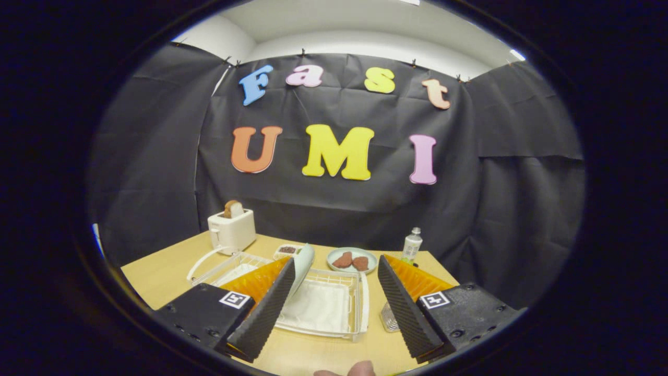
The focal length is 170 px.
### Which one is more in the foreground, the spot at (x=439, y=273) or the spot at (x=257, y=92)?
the spot at (x=439, y=273)

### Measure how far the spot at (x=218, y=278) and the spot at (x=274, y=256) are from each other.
~10.1 inches

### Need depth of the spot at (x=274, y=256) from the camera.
~22.3 inches

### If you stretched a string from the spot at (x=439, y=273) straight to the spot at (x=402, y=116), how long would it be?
~36.6 inches

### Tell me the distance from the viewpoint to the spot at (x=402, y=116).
~32.6 inches

